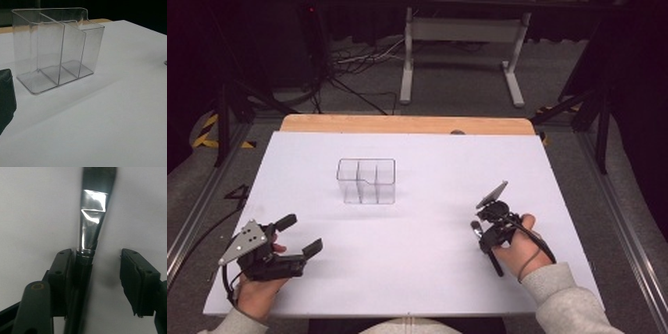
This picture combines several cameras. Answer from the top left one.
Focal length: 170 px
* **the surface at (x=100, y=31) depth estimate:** 26.9 centimeters
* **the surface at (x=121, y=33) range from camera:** 57.3 centimeters
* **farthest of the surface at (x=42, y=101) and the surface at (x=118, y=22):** the surface at (x=118, y=22)
